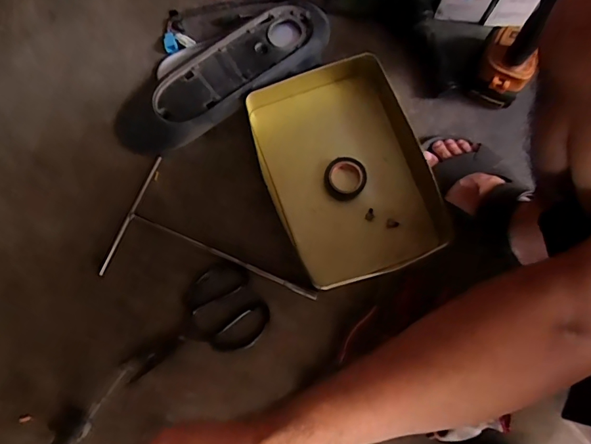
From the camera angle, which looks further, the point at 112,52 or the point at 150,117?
the point at 112,52

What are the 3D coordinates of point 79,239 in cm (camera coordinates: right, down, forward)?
(-32.0, 2.6, 64.8)

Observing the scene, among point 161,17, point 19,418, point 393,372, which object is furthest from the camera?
point 161,17

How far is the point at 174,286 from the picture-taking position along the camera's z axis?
2.097ft

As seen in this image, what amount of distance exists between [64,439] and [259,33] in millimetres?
618

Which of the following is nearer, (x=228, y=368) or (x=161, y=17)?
(x=228, y=368)

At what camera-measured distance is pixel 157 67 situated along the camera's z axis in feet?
2.263

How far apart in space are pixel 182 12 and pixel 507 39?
515 millimetres

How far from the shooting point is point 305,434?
313 mm

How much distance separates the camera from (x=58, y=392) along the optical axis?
0.617 m

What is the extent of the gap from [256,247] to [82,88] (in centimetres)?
38.7

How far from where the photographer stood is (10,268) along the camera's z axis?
641 millimetres

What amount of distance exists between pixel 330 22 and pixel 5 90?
54.9 cm

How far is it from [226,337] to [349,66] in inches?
17.22

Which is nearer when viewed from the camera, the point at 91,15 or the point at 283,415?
the point at 283,415

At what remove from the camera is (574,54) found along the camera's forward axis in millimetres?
256

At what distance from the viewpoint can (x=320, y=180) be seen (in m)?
0.677

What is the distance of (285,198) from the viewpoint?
669 mm

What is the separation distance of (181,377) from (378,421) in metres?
0.374

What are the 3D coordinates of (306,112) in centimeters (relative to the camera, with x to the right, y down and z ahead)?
(1.7, -17.3, 69.1)

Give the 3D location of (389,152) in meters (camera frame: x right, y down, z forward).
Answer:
(0.143, -0.106, 0.671)

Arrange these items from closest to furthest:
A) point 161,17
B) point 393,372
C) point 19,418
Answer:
point 393,372
point 19,418
point 161,17

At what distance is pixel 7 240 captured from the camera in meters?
0.649
